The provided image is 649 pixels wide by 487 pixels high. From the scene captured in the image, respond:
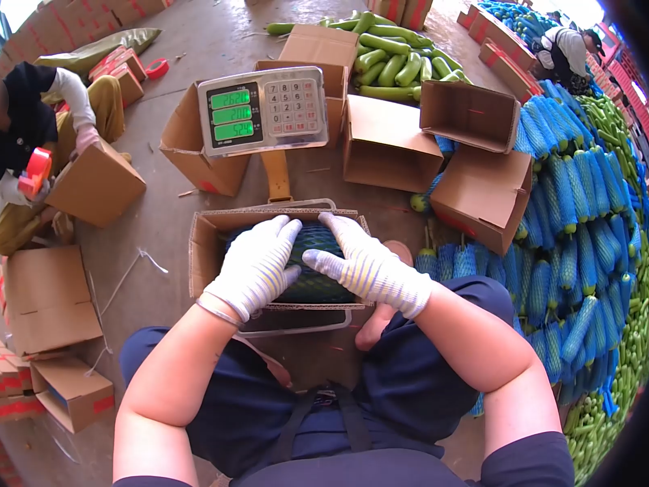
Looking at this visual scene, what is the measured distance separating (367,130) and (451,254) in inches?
15.69

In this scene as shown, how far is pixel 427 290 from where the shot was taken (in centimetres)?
23.7

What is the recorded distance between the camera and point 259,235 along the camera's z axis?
0.31m

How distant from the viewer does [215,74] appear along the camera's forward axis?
0.78 meters

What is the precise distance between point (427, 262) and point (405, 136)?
13.59 inches

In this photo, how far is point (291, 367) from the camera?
609 mm

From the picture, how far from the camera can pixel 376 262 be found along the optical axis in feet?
0.83

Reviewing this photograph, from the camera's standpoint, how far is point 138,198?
67.9cm

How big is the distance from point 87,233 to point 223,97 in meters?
0.82

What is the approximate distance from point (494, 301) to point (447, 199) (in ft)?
1.30

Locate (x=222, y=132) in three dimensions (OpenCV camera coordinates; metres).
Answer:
(-0.184, -0.205, 0.401)

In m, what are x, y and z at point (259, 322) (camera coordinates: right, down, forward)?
(-0.150, 0.190, 0.558)

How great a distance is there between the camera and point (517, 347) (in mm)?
195

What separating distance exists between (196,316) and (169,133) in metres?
0.53

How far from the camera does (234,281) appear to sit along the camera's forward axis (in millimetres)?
255

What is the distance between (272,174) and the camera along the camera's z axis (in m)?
0.64

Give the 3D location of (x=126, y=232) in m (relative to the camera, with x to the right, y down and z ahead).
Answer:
(-0.673, -0.034, 0.658)
